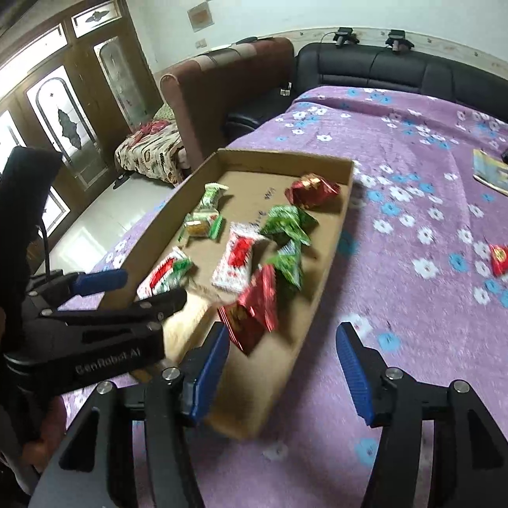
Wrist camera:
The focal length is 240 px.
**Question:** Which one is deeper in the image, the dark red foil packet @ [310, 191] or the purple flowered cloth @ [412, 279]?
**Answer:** the dark red foil packet

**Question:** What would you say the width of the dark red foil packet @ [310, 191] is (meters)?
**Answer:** 0.048m

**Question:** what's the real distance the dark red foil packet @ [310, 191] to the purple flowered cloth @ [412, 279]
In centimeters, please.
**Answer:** 13.9cm

